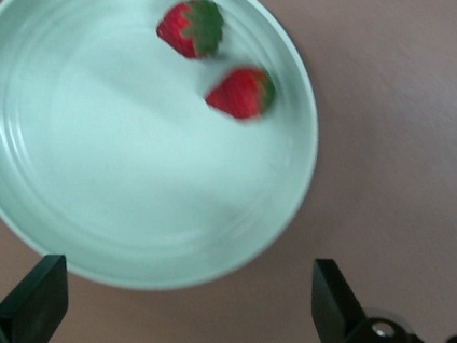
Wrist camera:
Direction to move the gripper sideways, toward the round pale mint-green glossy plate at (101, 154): left.
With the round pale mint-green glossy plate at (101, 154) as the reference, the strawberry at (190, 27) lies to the right in the picture.
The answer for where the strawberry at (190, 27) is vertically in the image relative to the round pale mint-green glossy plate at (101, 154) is up.
